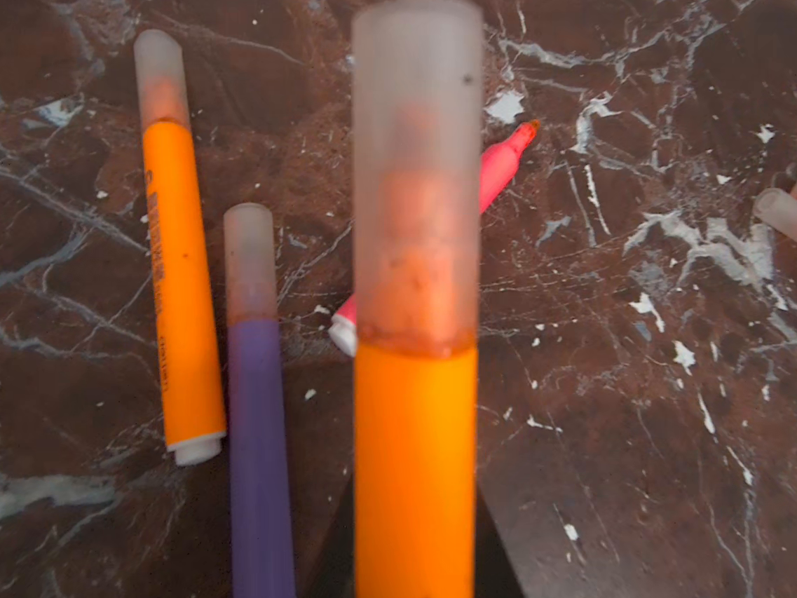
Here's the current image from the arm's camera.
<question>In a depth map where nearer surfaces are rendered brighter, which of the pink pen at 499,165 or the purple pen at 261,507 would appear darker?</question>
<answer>The pink pen.</answer>
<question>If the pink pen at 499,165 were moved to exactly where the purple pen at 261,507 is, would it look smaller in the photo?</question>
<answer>No.</answer>
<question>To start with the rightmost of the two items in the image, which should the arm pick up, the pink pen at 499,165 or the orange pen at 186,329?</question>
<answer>The pink pen.</answer>
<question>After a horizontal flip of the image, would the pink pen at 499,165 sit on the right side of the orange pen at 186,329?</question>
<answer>No.</answer>
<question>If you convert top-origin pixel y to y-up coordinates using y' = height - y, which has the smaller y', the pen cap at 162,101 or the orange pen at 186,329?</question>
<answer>The orange pen.</answer>
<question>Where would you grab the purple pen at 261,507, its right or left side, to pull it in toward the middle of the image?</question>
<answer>Right.</answer>
